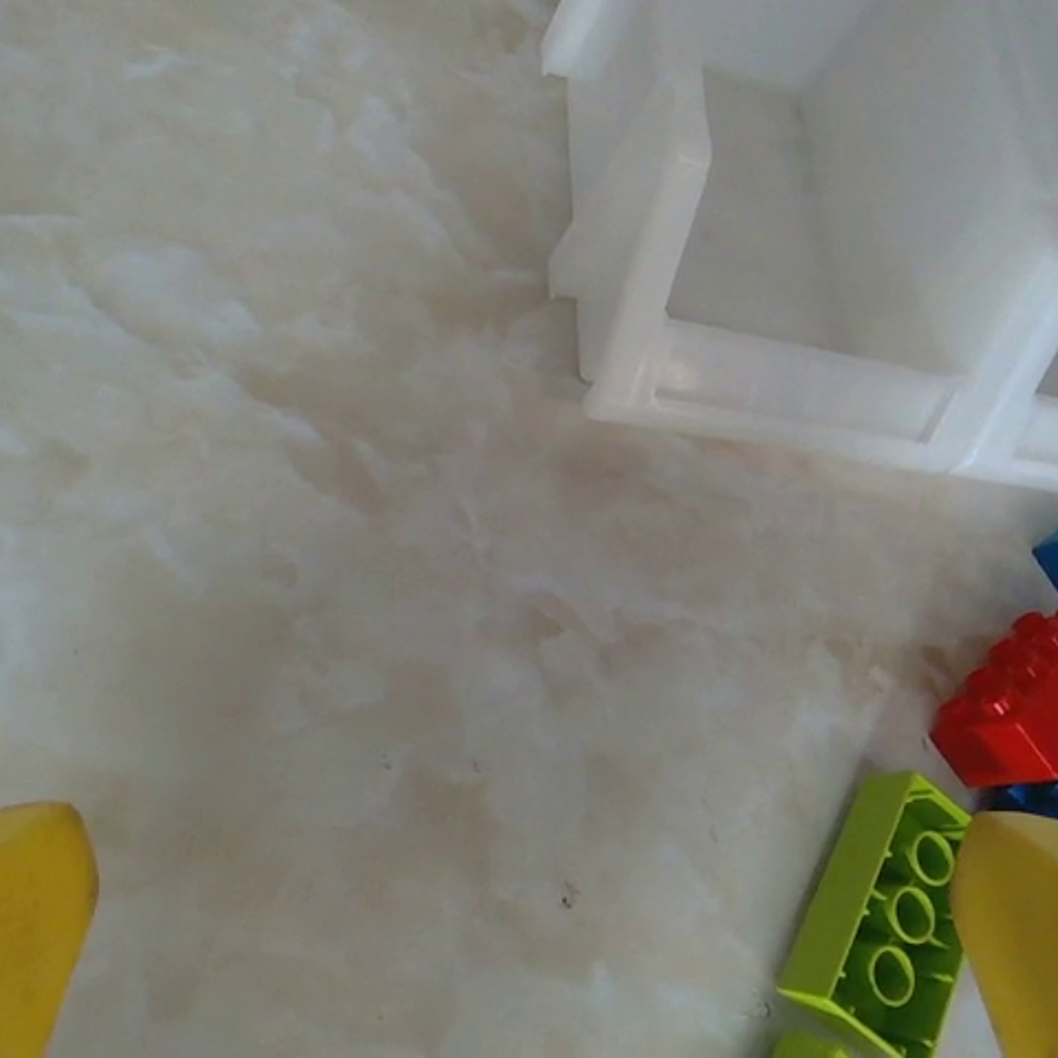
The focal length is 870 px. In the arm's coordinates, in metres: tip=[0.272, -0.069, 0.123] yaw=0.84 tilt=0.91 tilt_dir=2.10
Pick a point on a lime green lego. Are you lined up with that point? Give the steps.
Lime green lego: pixel (876, 953)
Spot straight below the gripper: (331, 872)
Error right in the image ~ 0.127 m
Error up in the image ~ -0.016 m
Image right, in the arm's axes = (cos(yaw), sin(yaw)) = (cos(0.84), sin(0.84)) = (0.667, 0.745)
Image up, in the arm's axes = (-sin(yaw), cos(yaw)) = (-0.745, 0.667)
Move = error right * image right + error up * image up = 0.127 * (0.667, 0.745) + (-0.016) * (-0.745, 0.667) = (0.097, 0.084) m
Target = tip + move = (0.272, -0.069) + (0.097, 0.084) = (0.369, 0.015) m
Length of the move = sqrt(0.097**2 + 0.084**2) = 0.128 m
Lined up (within 0.02 m)? 0.128 >= 0.02, so no
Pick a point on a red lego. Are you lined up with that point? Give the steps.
Red lego: pixel (1023, 715)
Spot straight below the gripper: (331, 872)
Error right in the image ~ 0.177 m
Error up in the image ~ 0.042 m
Image right, in the arm's axes = (cos(yaw), sin(yaw)) = (cos(0.84), sin(0.84)) = (0.667, 0.745)
Image up, in the arm's axes = (-sin(yaw), cos(yaw)) = (-0.745, 0.667)
Move = error right * image right + error up * image up = 0.177 * (0.667, 0.745) + 0.042 * (-0.745, 0.667) = (0.087, 0.160) m
Target = tip + move = (0.272, -0.069) + (0.087, 0.160) = (0.359, 0.091) m
Length of the move = sqrt(0.087**2 + 0.160**2) = 0.182 m
Lined up (within 0.02 m)? 0.182 >= 0.02, so no
